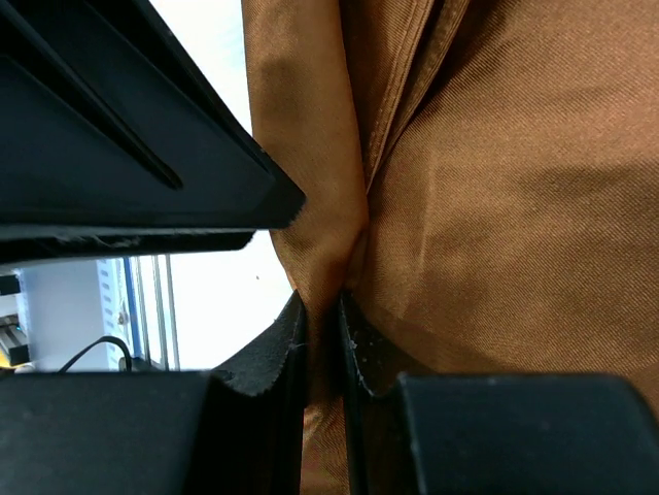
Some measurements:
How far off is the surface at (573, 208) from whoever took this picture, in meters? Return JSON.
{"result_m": 0.099}
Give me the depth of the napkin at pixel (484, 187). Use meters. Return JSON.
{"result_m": 0.114}
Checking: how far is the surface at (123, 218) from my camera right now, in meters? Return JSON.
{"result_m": 0.087}
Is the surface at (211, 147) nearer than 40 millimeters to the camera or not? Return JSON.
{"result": false}
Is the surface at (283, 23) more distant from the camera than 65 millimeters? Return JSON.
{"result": true}
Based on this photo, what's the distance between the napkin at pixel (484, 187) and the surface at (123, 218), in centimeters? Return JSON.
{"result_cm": 9.3}
